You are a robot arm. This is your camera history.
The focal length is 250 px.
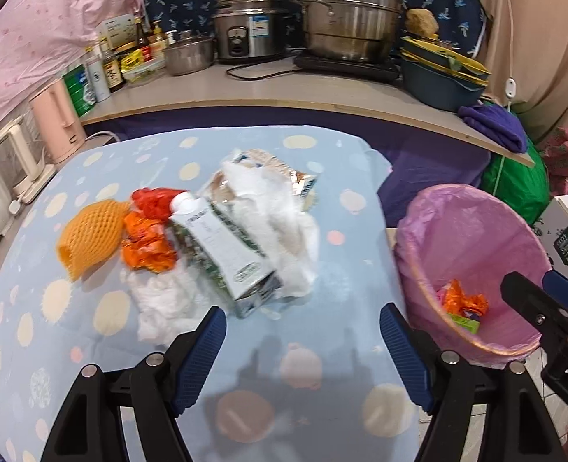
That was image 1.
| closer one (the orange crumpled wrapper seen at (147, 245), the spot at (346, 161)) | The orange crumpled wrapper seen at (147, 245) |
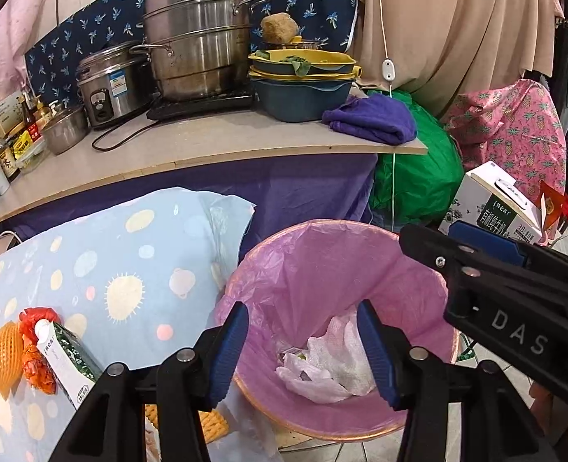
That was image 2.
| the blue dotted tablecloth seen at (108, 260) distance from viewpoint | 29.7 cm |
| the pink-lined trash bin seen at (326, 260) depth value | 32.5 cm |
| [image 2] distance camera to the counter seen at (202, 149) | 43.6 cm |
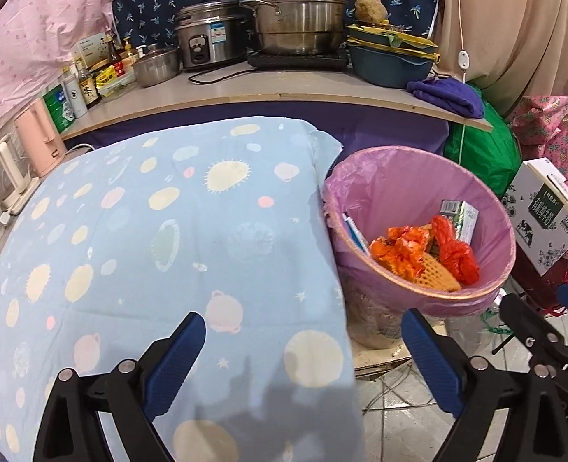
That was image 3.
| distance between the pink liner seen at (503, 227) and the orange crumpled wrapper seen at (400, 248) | 16.2 cm |
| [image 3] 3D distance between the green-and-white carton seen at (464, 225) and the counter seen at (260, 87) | 49.4 cm |
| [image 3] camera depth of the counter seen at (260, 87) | 51.0 cm |
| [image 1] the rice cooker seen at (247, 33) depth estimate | 59.0 cm |
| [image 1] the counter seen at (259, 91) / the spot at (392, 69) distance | 35.5 cm |
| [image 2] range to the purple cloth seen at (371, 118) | 42.9 cm |
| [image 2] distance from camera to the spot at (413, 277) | 28.2 cm |
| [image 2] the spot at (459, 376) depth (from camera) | 5.8 cm |
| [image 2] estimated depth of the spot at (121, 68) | 51.2 cm |
